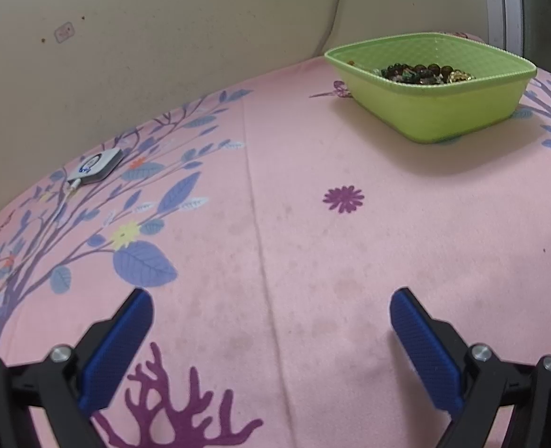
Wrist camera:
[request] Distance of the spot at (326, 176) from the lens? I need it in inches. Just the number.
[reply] 8.1
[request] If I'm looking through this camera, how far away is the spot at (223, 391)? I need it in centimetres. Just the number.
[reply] 11.8
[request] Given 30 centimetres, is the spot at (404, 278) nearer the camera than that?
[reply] yes
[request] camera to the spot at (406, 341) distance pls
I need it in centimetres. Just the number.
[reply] 9.5
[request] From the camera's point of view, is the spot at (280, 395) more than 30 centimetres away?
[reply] no
